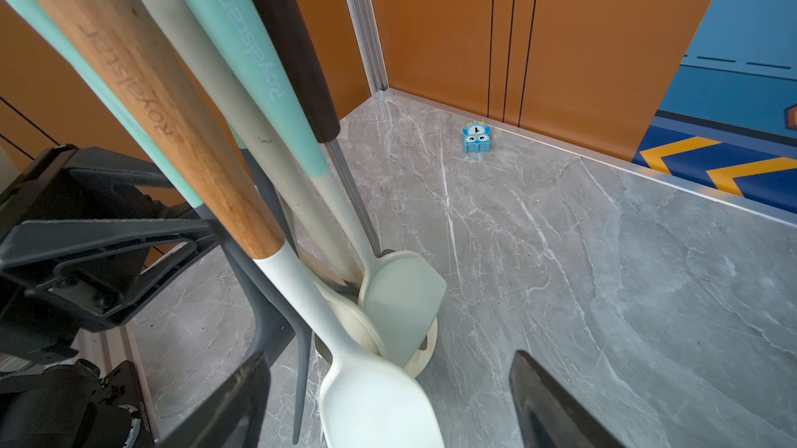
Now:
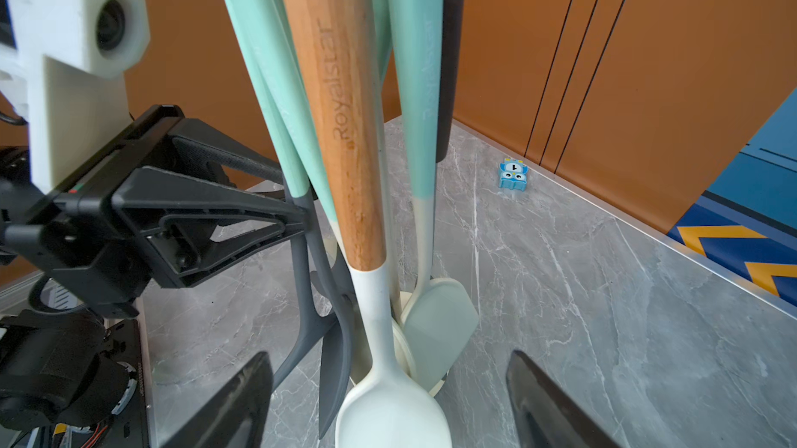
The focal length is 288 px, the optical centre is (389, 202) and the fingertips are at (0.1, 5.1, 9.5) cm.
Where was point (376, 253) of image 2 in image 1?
[266, 238]
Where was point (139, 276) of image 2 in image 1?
[64, 321]
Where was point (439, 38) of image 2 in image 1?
[256, 17]
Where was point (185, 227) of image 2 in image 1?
[91, 269]
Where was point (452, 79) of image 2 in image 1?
[308, 54]
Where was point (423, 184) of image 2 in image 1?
[311, 162]
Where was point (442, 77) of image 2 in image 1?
[282, 55]
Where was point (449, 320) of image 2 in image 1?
[413, 291]
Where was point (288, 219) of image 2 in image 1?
[197, 234]
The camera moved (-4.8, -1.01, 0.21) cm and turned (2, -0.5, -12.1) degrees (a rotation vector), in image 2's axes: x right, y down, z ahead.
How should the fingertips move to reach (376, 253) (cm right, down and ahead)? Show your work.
Match in image 1: (266, 238)
Lens distortion: small
Without the rotation = (266, 238) rotated by (-2, 0.5, 12.1) degrees = (263, 222)
Disparity in x = 263 - 376 = -113 px
Pixels from centre = 263 - 389 = -126 px
Depth = (focal length * move right - pixels from centre * move ahead) / disparity = (288 * (-4.8) - (-126) * 0.21) / (-113) = (-1382.4 - (-26.46)) / (-113) = -1355.94 / (-113) = 12.0 cm
Right of the camera = (x - centre x) * depth / focal length = (376 - 389) * 12.0 / 288 = -0.5 cm
Down from the camera = (y - centre y) * depth / focal length = (253 - 202) * 12.0 / 288 = 2.1 cm
From the fingertips = (right, down, depth) - fingertips = (-0.5, 2.1, 12.0) - (0.1, 5.1, 9.5) = (-0.6, -3.0, 2.5) cm
Between the fingers? no
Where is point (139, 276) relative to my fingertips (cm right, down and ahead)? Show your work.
Match in image 1: (64, 321)
Lens distortion: small
Without the rotation = (64, 321) rotated by (-2, 0.5, 12.1) degrees = (47, 261)
Disparity in x = 47 - 139 = -92 px
Pixels from centre = 47 - 389 = -342 px
Depth = (focal length * move right - pixels from centre * move ahead) / disparity = (288 * (-4.8) - (-342) * 0.21) / (-92) = (-1382.4 - (-71.82)) / (-92) = -1310.58 / (-92) = 14.2 cm
Right of the camera: about -12.3 cm
Down from the camera: about 3.4 cm
From the fingertips = (right, down, depth) - fingertips = (-12.3, 3.4, 14.2) - (0.1, 5.1, 9.5) = (-12.4, -1.7, 4.7) cm
Between the fingers? no
